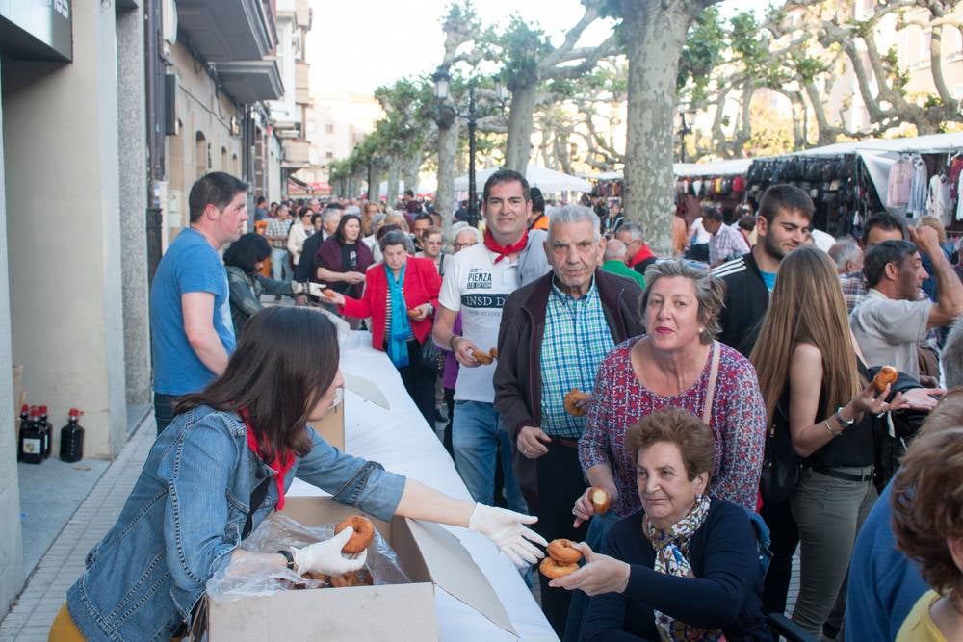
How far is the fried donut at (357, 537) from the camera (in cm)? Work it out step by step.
Endpoints: (334, 532), (375, 532)
Physical size ≈ 10.3 cm
Size in pixels = 375 − 334 = 41 px
Focal length ≈ 990 px
Depth = focal length × physical size ÷ size in pixels = 990 × 10.3 ÷ 41 = 248.7 cm
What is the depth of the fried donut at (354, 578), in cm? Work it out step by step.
Endpoints: (329, 579), (372, 576)
Physical size ≈ 11.3 cm
Size in pixels = √((372 − 329)² + (579 − 576)²) = 43 px
Depth = focal length × physical size ÷ size in pixels = 990 × 11.3 ÷ 43 = 260.2 cm
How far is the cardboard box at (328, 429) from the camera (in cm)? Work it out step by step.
Endpoints: (340, 400), (341, 451)
Physical size ≈ 21.4 cm
Size in pixels = √((341 − 340)² + (451 − 400)²) = 51 px
Depth = focal length × physical size ÷ size in pixels = 990 × 21.4 ÷ 51 = 415.4 cm
